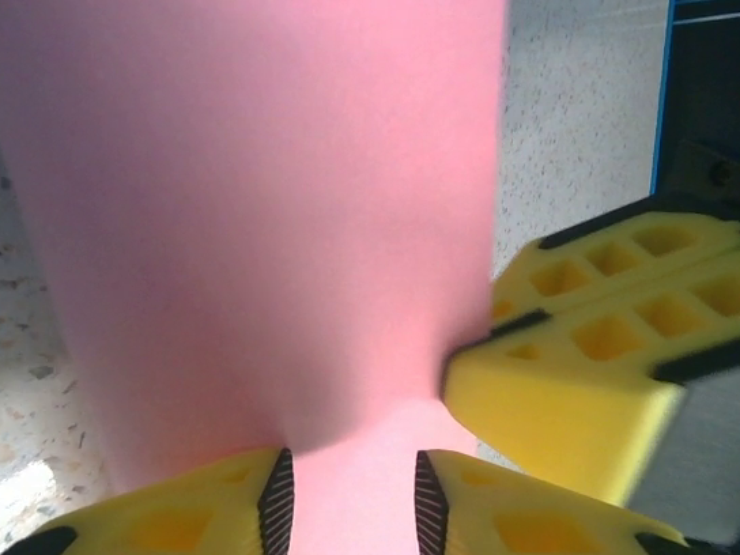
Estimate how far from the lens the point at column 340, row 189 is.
approx. 8.3 cm

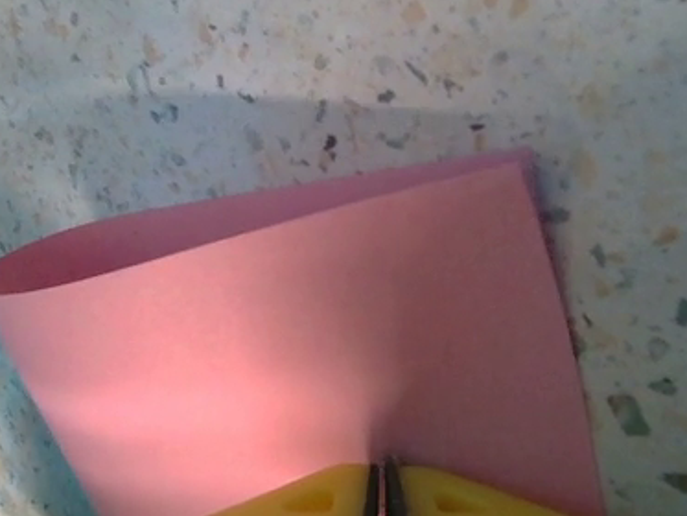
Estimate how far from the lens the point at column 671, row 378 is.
approx. 6.7 cm

